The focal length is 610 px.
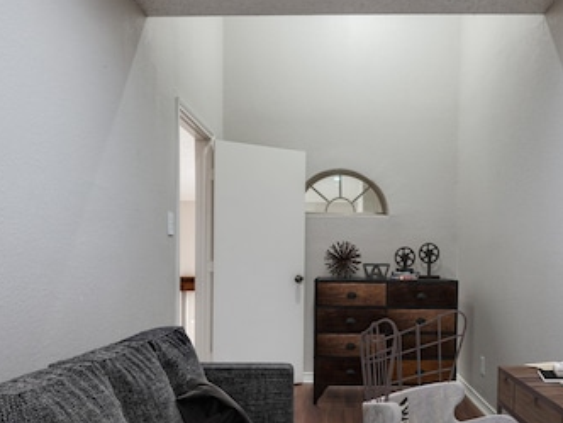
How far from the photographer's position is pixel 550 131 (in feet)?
10.3

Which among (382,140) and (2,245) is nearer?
(2,245)

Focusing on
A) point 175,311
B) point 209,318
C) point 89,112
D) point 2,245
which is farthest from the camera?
point 209,318

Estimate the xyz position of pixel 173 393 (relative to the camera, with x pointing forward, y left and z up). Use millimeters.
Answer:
(2208, 389, -664)

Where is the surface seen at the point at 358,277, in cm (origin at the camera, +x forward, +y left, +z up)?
(520, -68, -58)

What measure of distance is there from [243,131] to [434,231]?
1.97 m

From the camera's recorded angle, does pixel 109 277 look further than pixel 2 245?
Yes

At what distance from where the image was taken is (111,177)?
294 cm

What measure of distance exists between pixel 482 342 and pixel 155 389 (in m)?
3.12

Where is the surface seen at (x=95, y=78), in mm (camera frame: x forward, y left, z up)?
(2804, 796, 565)

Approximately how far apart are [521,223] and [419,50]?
256cm

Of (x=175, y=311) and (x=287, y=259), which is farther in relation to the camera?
(x=287, y=259)

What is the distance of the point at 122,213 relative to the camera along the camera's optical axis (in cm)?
308

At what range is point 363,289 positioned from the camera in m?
4.81

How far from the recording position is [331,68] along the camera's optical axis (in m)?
5.66

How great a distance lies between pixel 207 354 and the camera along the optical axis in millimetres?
4953

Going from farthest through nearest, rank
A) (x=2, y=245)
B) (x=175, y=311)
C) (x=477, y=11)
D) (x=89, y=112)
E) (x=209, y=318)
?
(x=209, y=318)
(x=175, y=311)
(x=477, y=11)
(x=89, y=112)
(x=2, y=245)

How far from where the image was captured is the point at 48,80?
7.69 ft

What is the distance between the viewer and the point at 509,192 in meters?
3.84

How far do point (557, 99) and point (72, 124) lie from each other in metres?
2.32

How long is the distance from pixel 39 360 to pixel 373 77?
13.7ft

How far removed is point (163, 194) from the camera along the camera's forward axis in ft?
12.4

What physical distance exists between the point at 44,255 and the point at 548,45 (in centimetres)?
269
